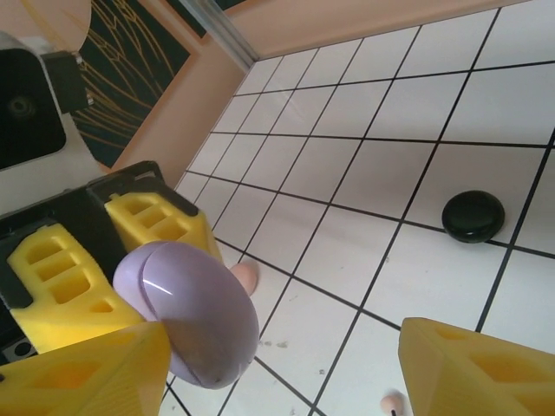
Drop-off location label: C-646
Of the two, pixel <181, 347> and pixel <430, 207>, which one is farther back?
Pixel <430, 207>

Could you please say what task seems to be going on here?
A robot with yellow gripper fingers seems to be picking up or holding an object above a table.

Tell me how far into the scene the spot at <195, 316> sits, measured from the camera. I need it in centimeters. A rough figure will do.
9 cm

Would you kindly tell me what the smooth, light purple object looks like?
It looks like a computer mouse.

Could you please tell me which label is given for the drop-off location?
The drop-off location label is C-646.

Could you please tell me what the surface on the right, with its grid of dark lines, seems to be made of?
It seems to be made of white tiles with dark lines between them.

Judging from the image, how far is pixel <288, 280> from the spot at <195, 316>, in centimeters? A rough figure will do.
33 cm

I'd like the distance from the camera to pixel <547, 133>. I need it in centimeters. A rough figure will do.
31 cm

